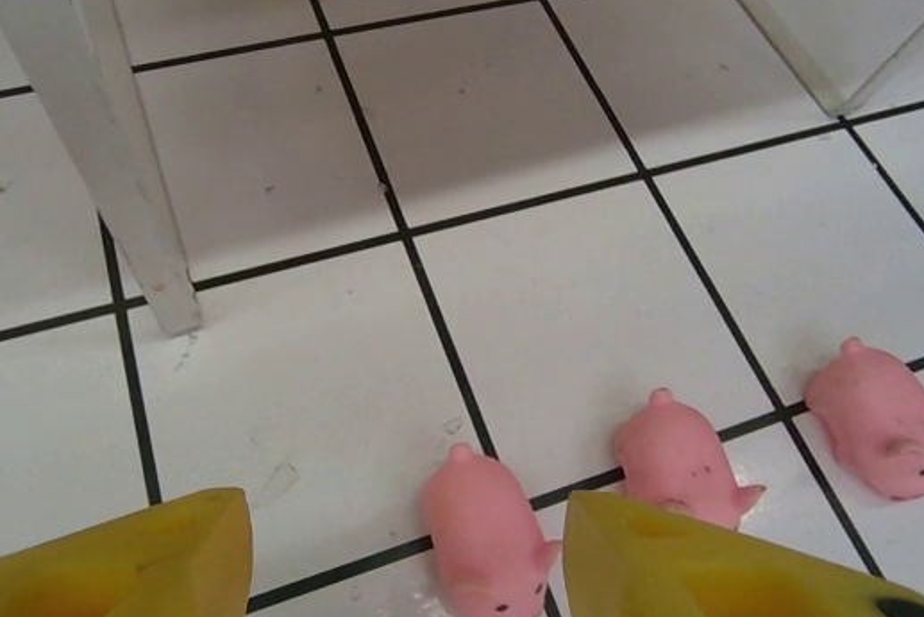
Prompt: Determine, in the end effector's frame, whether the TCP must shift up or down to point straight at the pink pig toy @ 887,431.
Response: Shift down.

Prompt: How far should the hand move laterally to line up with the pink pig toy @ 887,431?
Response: Maybe 145 millimeters right.

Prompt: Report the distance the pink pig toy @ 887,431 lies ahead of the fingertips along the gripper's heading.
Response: 98 millimeters or so.

